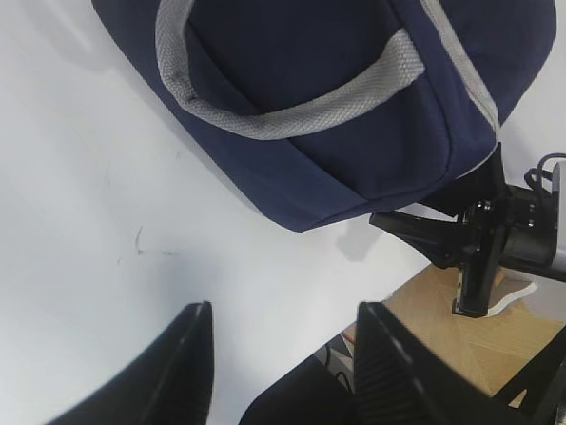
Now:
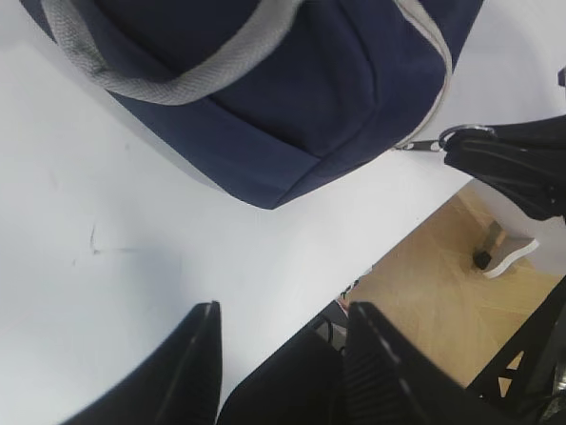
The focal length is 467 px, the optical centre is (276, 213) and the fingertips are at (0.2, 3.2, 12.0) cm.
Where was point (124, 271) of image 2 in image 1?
[162, 272]
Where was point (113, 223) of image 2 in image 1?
[158, 226]
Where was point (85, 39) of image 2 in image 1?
[183, 69]
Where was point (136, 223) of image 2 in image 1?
[179, 229]
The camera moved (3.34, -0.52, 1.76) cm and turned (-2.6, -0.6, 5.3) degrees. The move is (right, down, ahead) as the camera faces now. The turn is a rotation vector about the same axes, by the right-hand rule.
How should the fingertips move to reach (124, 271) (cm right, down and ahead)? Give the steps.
Same point in image 1: (162, 272)
Lens distortion: small
Corrected for the turn = (162, 272) rotated by (2.6, 0.6, -5.3) degrees = (173, 260)
Parallax in x = 173 - 124 = 49 px
Pixels from centre = 173 - 276 = -103 px
Depth = (focal length × move right - pixels from centre × move ahead) / parallax = (467 × 3.34 - (-103) × 1.76) / 49 = (1559.78 - (-181.28)) / 49 = 1741.06 / 49 = 35.5 cm
Right of the camera = (x - centre x) × depth / focal length = (124 - 276) × 35.5 / 467 = -11.6 cm
Down from the camera = (y - centre y) × depth / focal length = (271 - 213) × 35.5 / 467 = 4.4 cm
From the fingertips = (right, down, depth) - fingertips = (-11.6, 4.4, 35.5) - (0.2, 3.2, 12.0) = (-11.8, 1.2, 23.5) cm
Would the fingertips close on that exact spot? no
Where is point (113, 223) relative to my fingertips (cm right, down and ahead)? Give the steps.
Same point in image 1: (158, 226)
Lens distortion: small
Corrected for the turn = (158, 226) rotated by (2.6, 0.6, -5.3) degrees = (164, 215)
Parallax in x = 164 - 113 = 51 px
Pixels from centre = 164 - 276 = -112 px
Depth = (focal length × move right - pixels from centre × move ahead) / parallax = (467 × 3.34 - (-112) × 1.76) / 51 = (1559.78 - (-197.12)) / 51 = 1756.9 / 51 = 34.4 cm
Right of the camera = (x - centre x) × depth / focal length = (113 - 276) × 34.4 / 467 = -12.0 cm
Down from the camera = (y - centre y) × depth / focal length = (223 - 213) × 34.4 / 467 = 0.7 cm
From the fingertips = (right, down, depth) - fingertips = (-12.0, 0.7, 34.4) - (0.2, 3.2, 12.0) = (-12.2, -2.5, 22.4) cm
Would the fingertips close on that exact spot? no
